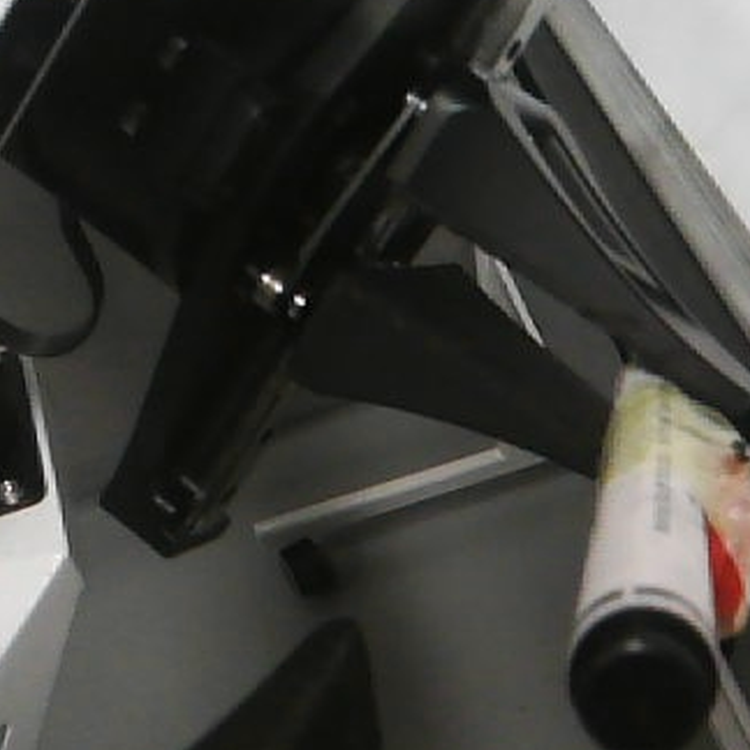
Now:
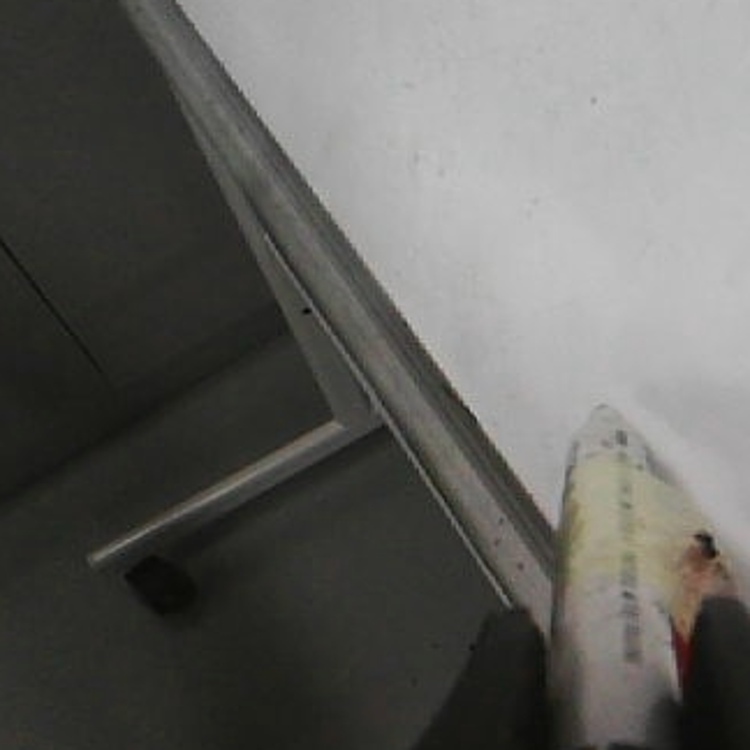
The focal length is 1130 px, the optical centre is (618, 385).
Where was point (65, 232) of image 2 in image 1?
hidden
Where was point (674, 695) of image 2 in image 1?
on the gripper
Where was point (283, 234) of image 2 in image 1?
[666, 190]
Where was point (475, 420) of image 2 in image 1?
out of view
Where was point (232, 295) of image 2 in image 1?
hidden
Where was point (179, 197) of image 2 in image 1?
hidden
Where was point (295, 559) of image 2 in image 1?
[434, 570]
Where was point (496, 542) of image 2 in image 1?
out of view
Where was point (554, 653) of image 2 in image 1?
on the gripper
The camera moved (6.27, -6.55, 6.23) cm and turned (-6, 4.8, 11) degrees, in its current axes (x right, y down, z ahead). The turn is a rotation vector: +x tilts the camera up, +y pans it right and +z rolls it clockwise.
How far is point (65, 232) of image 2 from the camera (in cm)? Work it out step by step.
Match in image 1: hidden, so can't triangulate
Depth by eye: about 103.5 cm
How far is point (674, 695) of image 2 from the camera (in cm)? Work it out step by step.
Match in image 1: it moves with the camera, so can't triangulate
Depth by eye: about 10.7 cm
